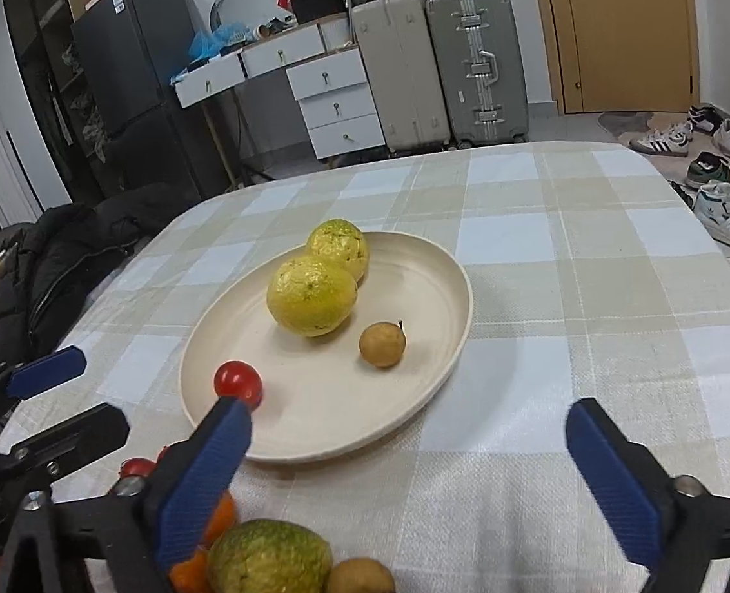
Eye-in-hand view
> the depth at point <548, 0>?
About 148.1 centimetres
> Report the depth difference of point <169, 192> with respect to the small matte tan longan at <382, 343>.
About 77.6 centimetres
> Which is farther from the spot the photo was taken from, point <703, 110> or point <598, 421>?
Point <703, 110>
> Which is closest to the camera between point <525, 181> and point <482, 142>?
Point <525, 181>
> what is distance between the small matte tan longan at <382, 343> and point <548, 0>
About 222.7 centimetres
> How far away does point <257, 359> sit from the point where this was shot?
About 26.5 centimetres
